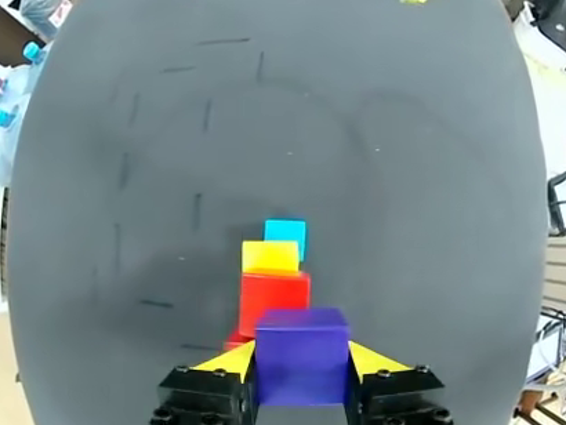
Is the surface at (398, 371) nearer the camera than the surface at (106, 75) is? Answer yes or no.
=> Yes
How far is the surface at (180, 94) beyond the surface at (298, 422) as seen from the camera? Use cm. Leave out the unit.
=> 3.6
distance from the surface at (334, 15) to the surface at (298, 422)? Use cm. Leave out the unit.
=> 42.8
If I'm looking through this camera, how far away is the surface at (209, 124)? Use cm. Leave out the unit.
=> 25.7
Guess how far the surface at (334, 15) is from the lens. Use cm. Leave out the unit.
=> 26.7
